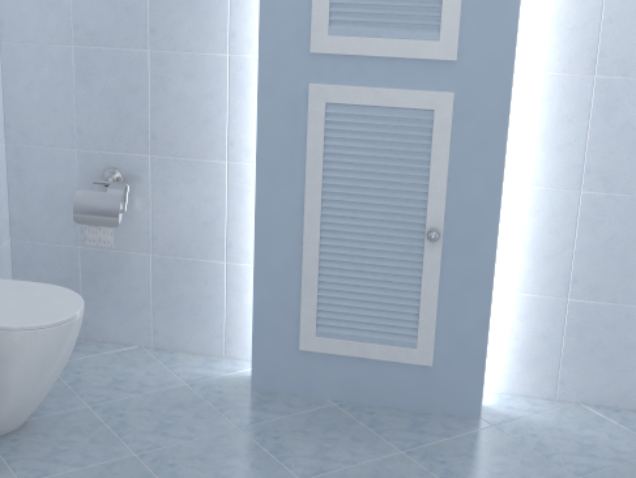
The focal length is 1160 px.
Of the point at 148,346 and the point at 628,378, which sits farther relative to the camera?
the point at 148,346

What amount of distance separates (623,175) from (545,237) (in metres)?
0.28

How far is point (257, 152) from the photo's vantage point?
3.36 meters

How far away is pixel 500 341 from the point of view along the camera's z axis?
142 inches

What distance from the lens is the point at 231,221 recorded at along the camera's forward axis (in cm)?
366

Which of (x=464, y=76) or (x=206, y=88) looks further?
(x=206, y=88)

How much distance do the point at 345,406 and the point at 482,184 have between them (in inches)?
31.3

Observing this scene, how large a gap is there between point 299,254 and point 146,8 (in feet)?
2.89

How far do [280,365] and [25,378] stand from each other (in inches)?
32.4

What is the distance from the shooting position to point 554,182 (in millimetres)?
3422

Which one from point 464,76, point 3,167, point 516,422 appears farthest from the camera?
point 3,167

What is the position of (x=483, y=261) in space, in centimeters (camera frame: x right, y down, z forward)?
(46, 7, 333)

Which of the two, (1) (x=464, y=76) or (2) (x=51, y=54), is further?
(2) (x=51, y=54)

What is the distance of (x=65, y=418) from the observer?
11.0 feet

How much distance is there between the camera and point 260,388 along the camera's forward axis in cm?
359

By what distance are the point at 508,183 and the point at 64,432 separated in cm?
148

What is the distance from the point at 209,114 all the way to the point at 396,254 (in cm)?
73

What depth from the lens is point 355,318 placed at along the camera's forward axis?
3455mm

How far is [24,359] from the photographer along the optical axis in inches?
120

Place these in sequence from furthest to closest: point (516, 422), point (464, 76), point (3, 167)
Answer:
point (3, 167), point (516, 422), point (464, 76)

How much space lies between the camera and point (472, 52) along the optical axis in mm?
3158

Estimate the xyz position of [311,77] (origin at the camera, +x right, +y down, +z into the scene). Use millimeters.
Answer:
(-20, -451, 3264)

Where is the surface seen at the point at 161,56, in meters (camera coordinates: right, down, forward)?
(-0.48, -0.56, 3.54)
